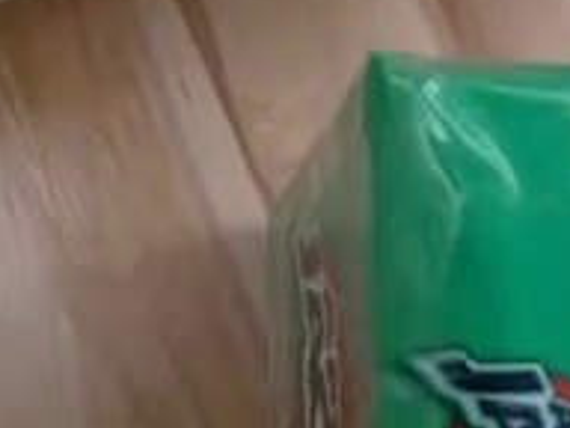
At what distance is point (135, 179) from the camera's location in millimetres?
198

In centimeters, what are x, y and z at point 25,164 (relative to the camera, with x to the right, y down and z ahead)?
(-5.0, -0.9, 19.8)

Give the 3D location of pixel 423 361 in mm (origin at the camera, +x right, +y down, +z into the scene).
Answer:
(11, 12, 77)

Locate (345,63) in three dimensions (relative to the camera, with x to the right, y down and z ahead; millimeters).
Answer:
(13, -30, 204)

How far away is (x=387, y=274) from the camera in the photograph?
0.260 ft

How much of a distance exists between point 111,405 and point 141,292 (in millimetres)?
23

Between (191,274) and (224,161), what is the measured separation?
2.4 centimetres

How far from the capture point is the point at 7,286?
194mm

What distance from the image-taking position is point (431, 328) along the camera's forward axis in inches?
3.03

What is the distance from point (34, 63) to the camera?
0.200 meters

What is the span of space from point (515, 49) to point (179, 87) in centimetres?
7.1

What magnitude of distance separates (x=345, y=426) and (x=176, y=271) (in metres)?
0.109

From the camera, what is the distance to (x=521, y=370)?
7.6cm

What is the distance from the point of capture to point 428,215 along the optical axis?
78mm

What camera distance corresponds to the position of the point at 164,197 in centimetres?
19.8

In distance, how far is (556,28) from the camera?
0.207 meters
